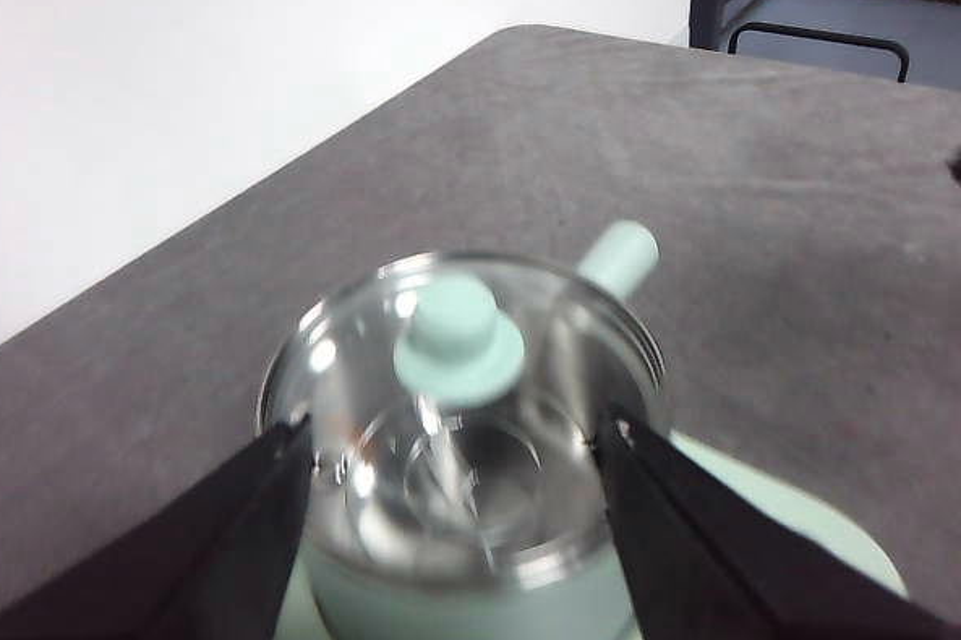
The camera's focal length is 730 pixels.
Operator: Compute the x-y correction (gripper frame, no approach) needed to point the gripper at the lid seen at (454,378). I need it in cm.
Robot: Left 0.1 cm / down 6.4 cm.
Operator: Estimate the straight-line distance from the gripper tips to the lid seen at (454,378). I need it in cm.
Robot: 14.2 cm.
